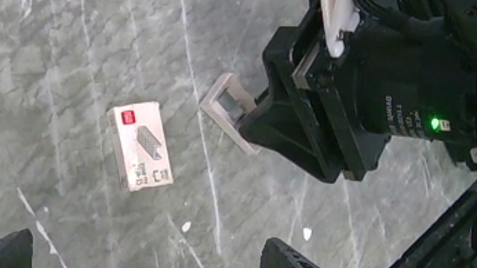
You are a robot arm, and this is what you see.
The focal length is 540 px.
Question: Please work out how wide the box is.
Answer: 3.1 cm

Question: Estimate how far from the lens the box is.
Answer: 33.6 cm

